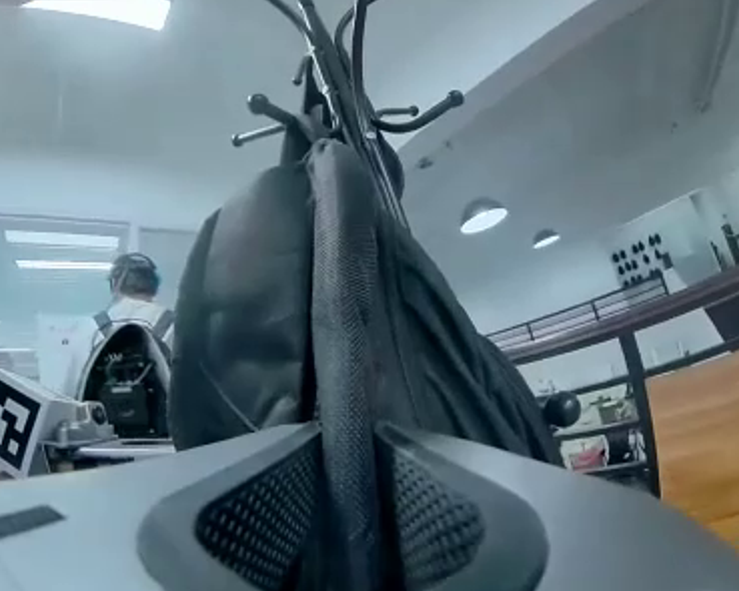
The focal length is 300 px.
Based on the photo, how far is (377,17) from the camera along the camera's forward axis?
1670mm

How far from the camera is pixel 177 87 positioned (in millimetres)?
1703

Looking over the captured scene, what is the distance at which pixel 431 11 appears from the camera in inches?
54.45

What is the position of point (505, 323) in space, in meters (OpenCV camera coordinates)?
(3.091, 0.653, 6.629)

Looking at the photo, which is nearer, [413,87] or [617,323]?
[617,323]

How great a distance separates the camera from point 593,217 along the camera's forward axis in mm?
5048

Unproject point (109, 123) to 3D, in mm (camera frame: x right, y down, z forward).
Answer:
(-1907, -1250, 1592)

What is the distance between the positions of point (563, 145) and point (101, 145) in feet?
16.96

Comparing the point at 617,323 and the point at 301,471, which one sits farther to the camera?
the point at 617,323

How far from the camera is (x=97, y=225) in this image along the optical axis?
1573mm

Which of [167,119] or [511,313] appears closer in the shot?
[167,119]

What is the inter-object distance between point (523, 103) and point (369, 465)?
13.180 ft

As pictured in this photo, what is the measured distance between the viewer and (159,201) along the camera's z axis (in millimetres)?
1938

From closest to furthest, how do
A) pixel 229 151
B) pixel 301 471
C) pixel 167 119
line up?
1. pixel 301 471
2. pixel 167 119
3. pixel 229 151

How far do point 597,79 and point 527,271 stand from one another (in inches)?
165.70

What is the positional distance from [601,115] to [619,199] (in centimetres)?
235.1

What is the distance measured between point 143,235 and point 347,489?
237.5 centimetres

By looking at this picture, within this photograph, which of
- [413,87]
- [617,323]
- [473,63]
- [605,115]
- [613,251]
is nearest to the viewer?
[617,323]

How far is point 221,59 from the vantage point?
1715mm

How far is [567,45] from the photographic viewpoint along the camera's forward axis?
1.00 m

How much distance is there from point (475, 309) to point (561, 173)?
3435 mm

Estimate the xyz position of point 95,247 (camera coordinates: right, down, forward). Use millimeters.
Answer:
(-1920, -316, 1657)

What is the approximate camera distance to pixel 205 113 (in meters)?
1.97
